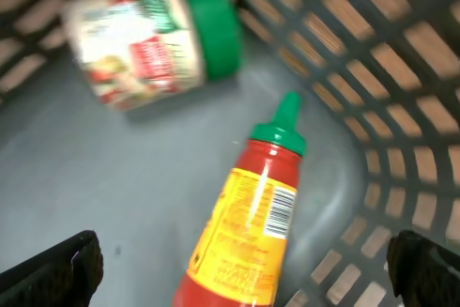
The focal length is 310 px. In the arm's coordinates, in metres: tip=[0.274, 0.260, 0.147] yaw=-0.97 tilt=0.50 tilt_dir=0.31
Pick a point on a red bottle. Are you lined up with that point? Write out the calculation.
Red bottle: at (247, 227)
Where the gripper would land: (224, 198)
Error right in the picture ≈ 0.013 m
Error up in the picture ≈ -0.015 m
Picture right, in the arm's axes = (cos(yaw), sin(yaw)) = (cos(-0.97), sin(-0.97)) = (0.565, -0.825)
Picture up, in the arm's axes = (-sin(yaw), cos(yaw)) = (0.825, 0.565)
Move = error right * picture right + error up * picture up = 0.013 * (0.565, -0.825) + (-0.015) * (0.825, 0.565) = (-0.005, -0.019) m
Target = tip + move = (0.274, 0.260) + (-0.005, -0.019) = (0.269, 0.241) m
Distance to move = sqrt((-0.005)^2 + (-0.019)^2) = 0.01965 m
Lined up (within 0.02 m)? 0.01965 < 0.02, so yes
